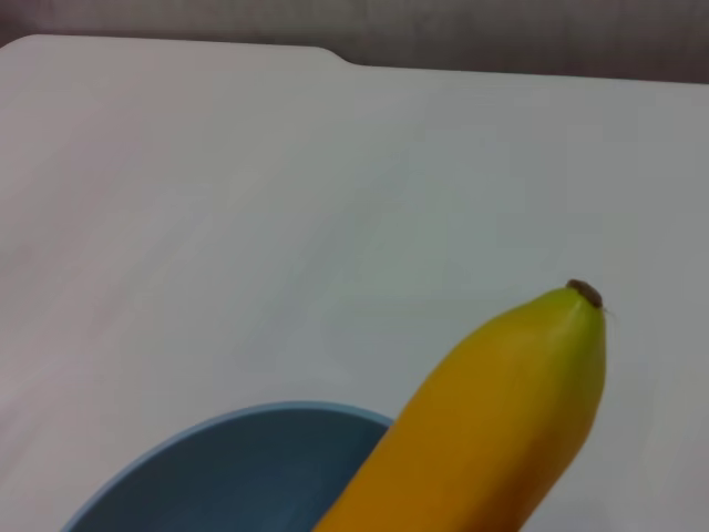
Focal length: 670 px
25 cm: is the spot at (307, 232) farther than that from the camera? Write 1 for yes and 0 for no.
1
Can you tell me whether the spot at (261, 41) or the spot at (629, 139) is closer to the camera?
the spot at (629, 139)
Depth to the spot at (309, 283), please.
37.0 cm
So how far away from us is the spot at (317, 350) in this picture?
33.2 cm
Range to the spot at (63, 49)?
72.9 cm
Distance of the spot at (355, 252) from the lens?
38.2 cm
